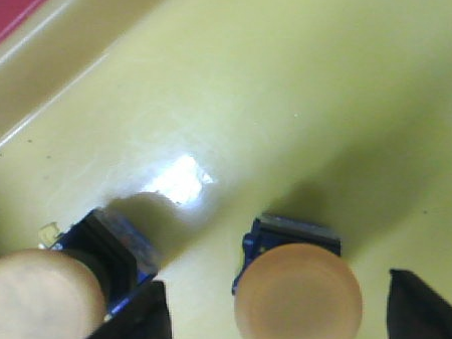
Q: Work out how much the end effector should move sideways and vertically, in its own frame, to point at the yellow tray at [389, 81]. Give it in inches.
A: 1.8 to the right and 1.4 up
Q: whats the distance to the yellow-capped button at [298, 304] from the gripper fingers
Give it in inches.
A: 1.3
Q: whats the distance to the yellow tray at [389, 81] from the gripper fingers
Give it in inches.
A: 5.3
